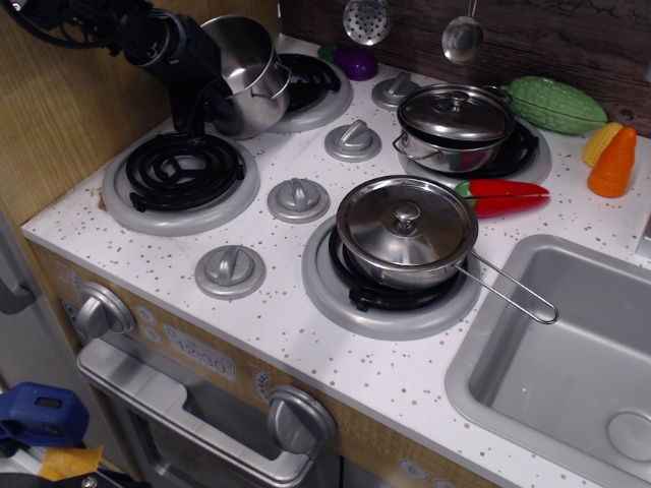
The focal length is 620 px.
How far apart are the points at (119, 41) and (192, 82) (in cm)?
7.8
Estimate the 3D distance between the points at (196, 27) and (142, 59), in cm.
4.6
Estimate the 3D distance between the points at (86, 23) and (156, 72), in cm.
10.1
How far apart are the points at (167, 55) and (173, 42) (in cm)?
1.1
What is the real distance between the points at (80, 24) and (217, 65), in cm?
13.3
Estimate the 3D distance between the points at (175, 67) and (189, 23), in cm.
3.4
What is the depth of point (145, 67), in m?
0.46
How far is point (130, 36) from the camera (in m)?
0.43
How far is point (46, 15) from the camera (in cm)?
33.7
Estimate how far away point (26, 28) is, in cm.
33.7
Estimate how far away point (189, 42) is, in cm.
45.3
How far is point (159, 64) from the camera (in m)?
0.46
